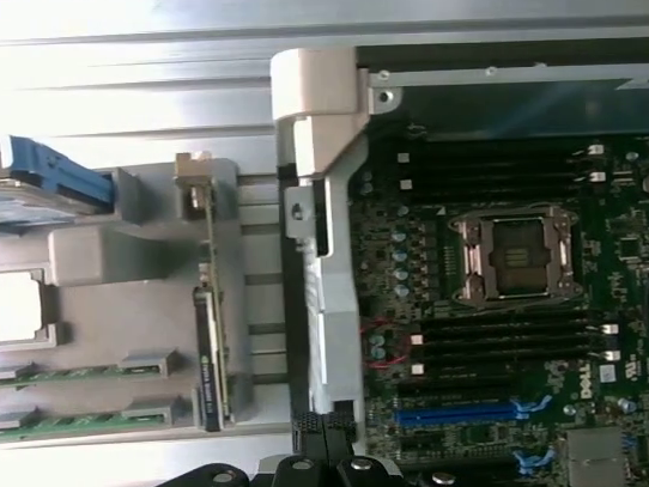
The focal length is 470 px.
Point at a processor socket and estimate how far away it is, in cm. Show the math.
Location: (517, 249)
Edge pixels: (463, 259), (571, 252)
Span in the image = √((571 - 463)² + (259 - 252)²) = 108 px
Physical span ≈ 8.4 cm
Depth = focal length · physical span / span in the image = 470 · 8.4 / 108 = 36.6 cm
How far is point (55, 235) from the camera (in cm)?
23.1
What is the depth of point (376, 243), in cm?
35.9
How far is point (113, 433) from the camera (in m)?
0.365
